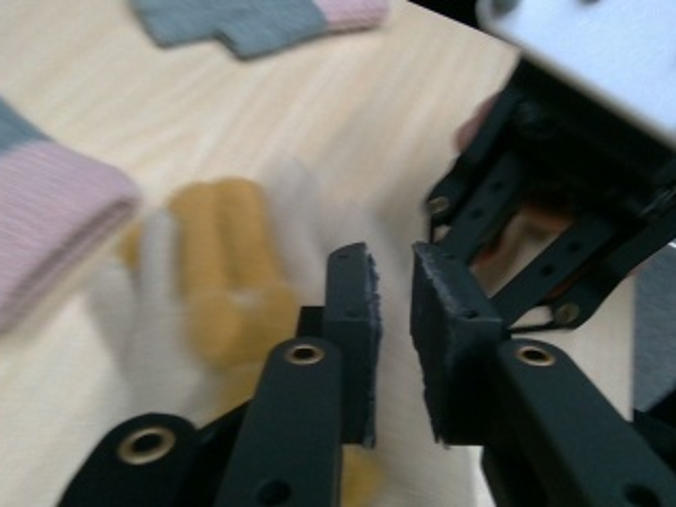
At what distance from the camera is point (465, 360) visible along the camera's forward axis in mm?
76

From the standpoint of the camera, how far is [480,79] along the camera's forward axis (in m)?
0.31

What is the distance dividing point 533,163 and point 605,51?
53 mm

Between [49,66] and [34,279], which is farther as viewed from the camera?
[49,66]

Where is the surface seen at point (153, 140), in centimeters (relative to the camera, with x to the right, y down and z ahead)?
(-9.1, -5.6, 22.9)

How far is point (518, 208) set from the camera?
0.15 meters

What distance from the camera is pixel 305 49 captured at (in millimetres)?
293

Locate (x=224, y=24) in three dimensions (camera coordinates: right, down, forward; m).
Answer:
(-0.068, -0.138, 0.278)

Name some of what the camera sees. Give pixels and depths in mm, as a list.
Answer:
- cream-and-mustard glove [220,286]: 149 mm

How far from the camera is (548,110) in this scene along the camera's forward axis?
0.13 metres

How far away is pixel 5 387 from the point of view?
156mm

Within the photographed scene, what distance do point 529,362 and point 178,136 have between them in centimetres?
21.2

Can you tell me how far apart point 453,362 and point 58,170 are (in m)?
0.18

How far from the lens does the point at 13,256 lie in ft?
0.53

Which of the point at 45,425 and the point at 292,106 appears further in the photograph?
the point at 292,106

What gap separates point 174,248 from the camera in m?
0.16

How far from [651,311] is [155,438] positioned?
4.028ft

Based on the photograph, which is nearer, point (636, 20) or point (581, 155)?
point (636, 20)
